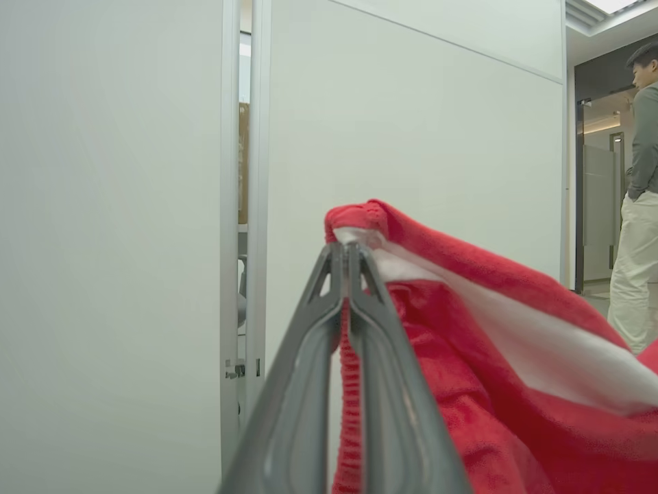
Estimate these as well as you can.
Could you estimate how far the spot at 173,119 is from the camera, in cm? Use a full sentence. From the viewpoint of this photo, the spot at 173,119 is 59.9 centimeters away.
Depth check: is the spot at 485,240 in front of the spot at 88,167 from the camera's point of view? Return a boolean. false
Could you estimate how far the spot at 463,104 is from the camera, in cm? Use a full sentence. The camera sees the spot at 463,104 at a depth of 86.7 centimeters.
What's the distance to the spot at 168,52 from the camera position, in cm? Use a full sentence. Looking through the camera, the spot at 168,52 is about 59.4 centimeters away.
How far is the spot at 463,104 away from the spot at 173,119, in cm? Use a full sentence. The real-world distance between the spot at 463,104 and the spot at 173,119 is approximately 70.7 centimeters.
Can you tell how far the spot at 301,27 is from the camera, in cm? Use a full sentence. The spot at 301,27 lies at roughly 67.5 centimeters from the camera.
